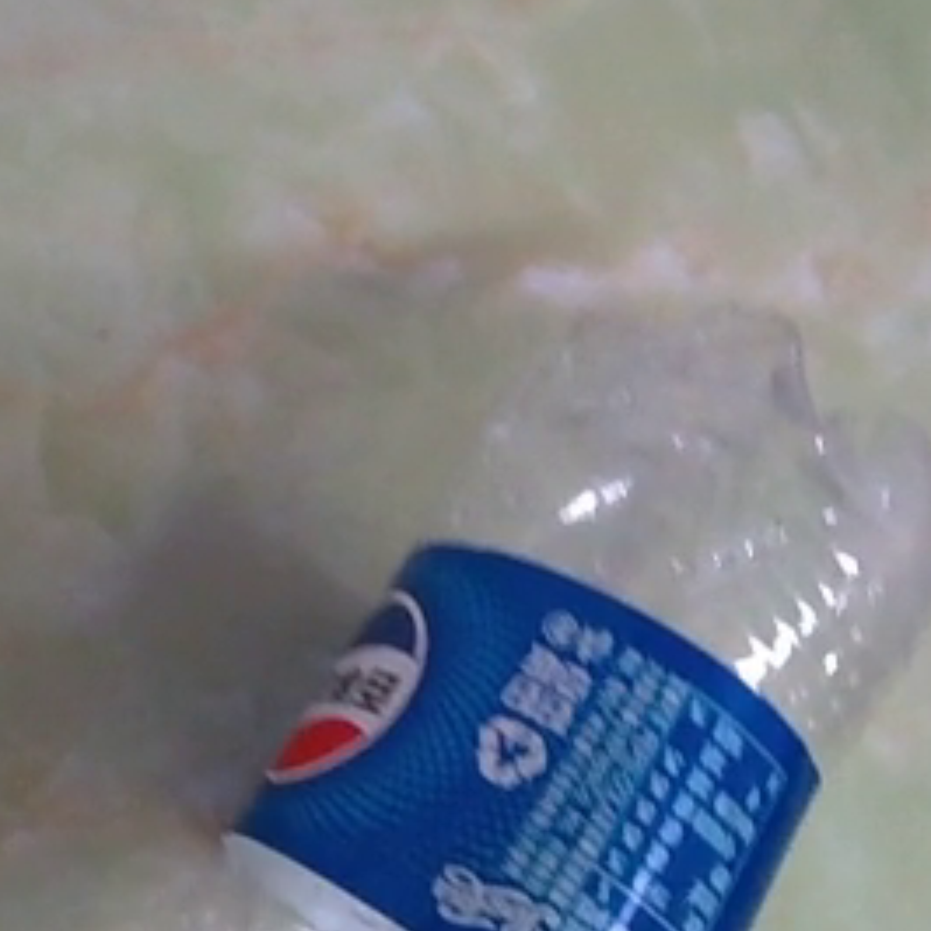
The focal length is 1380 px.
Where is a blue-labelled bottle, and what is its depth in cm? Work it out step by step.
Position in the image: (502, 859)
Opposite edges: (309, 709), (750, 923)
Span in pixels = sqrt((750 - 309)^2 + (923 - 709)^2) = 490 px
Physical span: about 5.2 cm
Depth = focal length * physical span / span in pixels = 1380 * 5.2 / 490 = 14.6 cm
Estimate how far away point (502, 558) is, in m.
0.155
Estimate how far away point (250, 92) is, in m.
0.214
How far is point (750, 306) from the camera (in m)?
0.238
